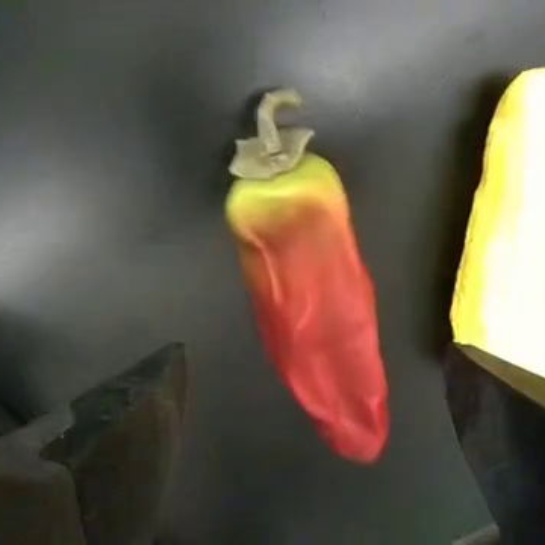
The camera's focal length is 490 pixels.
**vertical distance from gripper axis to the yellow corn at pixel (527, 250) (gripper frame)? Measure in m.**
Up: 0.011m.

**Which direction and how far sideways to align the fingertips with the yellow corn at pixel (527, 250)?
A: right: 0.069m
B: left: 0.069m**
A

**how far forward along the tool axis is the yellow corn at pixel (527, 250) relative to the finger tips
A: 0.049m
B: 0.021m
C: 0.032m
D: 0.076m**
A

